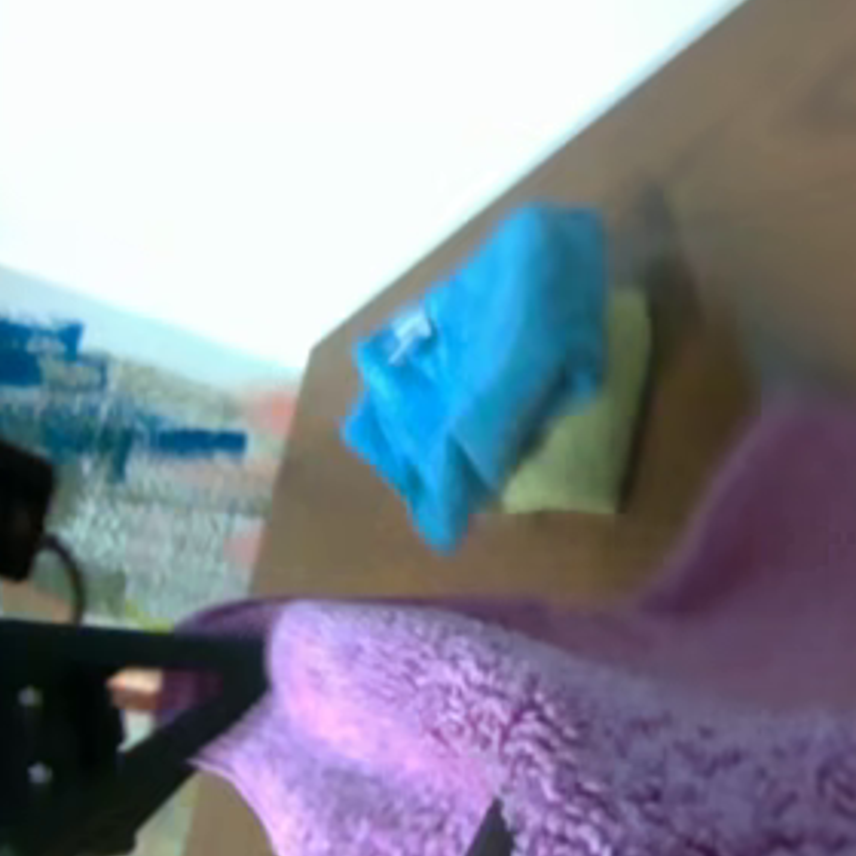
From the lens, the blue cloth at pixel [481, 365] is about 0.473 meters away.
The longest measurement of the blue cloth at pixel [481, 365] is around 0.169 meters.
